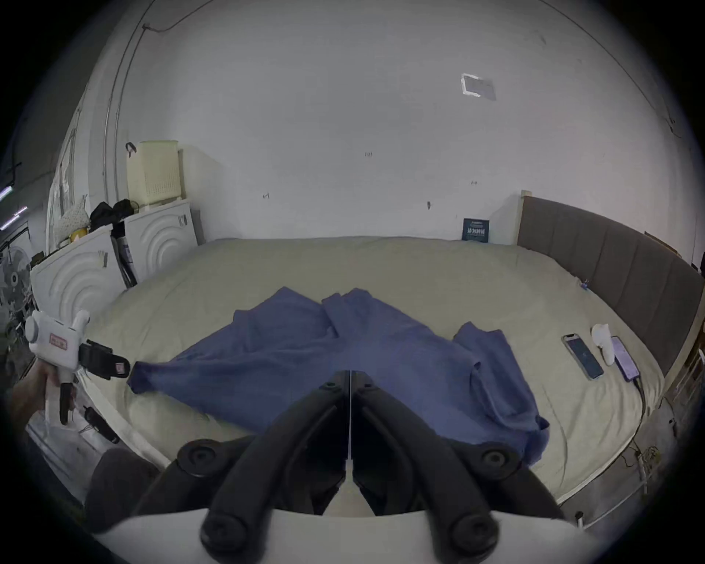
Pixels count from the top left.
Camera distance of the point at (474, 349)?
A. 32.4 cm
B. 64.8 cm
A
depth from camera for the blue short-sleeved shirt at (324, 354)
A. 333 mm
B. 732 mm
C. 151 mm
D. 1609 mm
A
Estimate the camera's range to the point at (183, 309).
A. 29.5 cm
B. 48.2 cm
B
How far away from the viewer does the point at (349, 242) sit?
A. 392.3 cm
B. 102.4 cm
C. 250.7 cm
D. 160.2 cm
B
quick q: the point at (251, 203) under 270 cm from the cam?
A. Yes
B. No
A
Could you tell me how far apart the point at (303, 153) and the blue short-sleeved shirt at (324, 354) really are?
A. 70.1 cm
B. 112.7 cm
B
